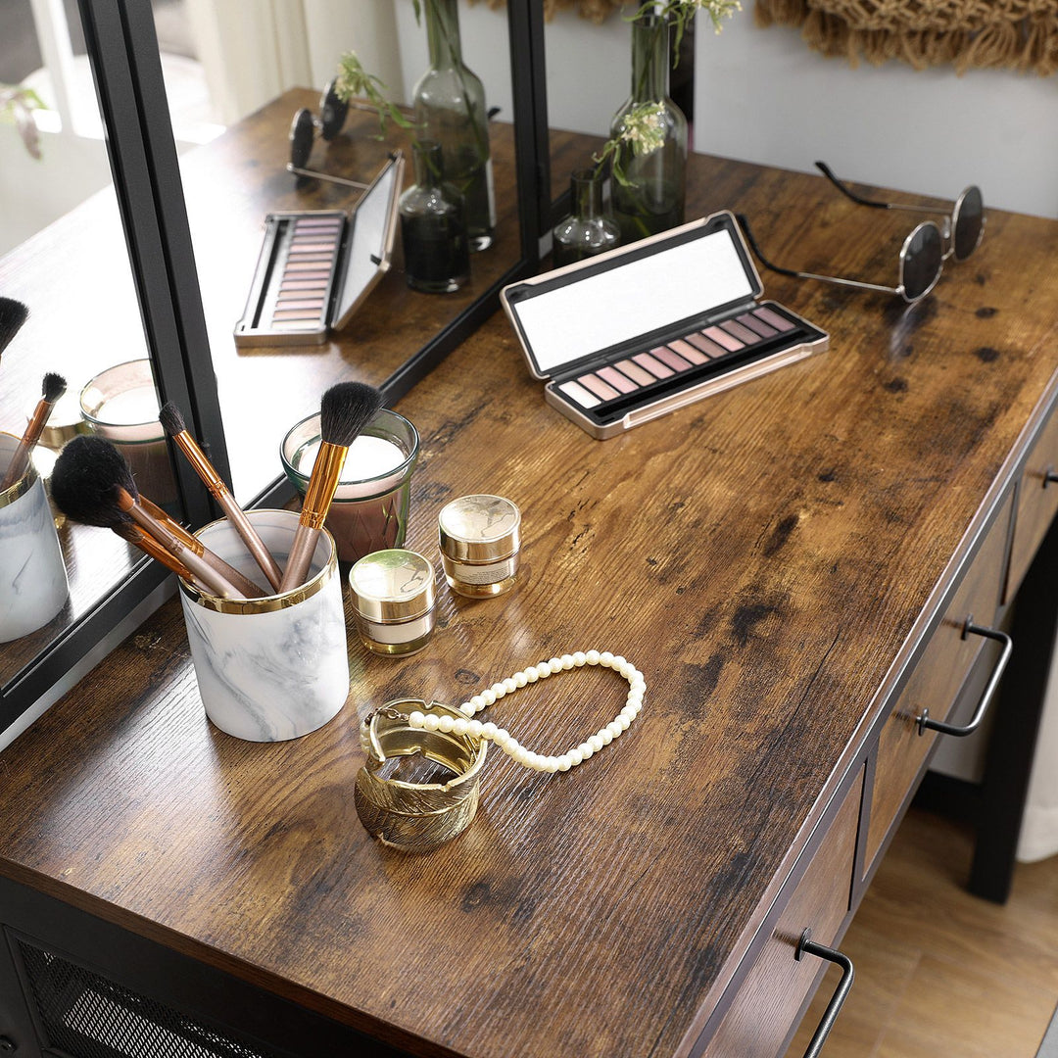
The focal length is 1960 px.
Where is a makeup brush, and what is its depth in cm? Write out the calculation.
Location: (328, 466)
Edge pixels: (288, 590), (358, 382)
Apparent size = √((358 − 288)² + (590 − 382)²) = 219 px
Physical size ≈ 11.5 cm
Distance from the camera = focal length × physical size ÷ apparent size = 1960 × 11.5 ÷ 219 = 102.9 cm
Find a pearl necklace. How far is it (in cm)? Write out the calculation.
Location: (532, 678)
Edge pixels: (409, 725), (645, 691)
Apparent size = √((645 − 409)² + (725 − 691)²) = 238 px
Physical size ≈ 12.7 cm
Distance from the camera = focal length × physical size ÷ apparent size = 1960 × 12.7 ÷ 238 = 104.6 cm
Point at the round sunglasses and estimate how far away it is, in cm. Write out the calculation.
Location: (910, 264)
Edge pixels: (757, 260), (941, 265)
Apparent size = √((941 − 757)² + (265 − 260)²) = 184 px
Physical size ≈ 13.0 cm
Distance from the camera = focal length × physical size ÷ apparent size = 1960 × 13.0 ÷ 184 = 138.5 cm
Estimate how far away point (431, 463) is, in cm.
125.7
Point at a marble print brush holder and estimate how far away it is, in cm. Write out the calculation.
Location: (268, 639)
Edge pixels: (263, 510), (275, 741)
Apparent size = √((275 − 263)² + (741 − 510)²) = 231 px
Physical size ≈ 12.1 cm
Distance from the camera = focal length × physical size ÷ apparent size = 1960 × 12.1 ÷ 231 = 102.7 cm
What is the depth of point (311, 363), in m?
1.270
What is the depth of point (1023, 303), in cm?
140.6
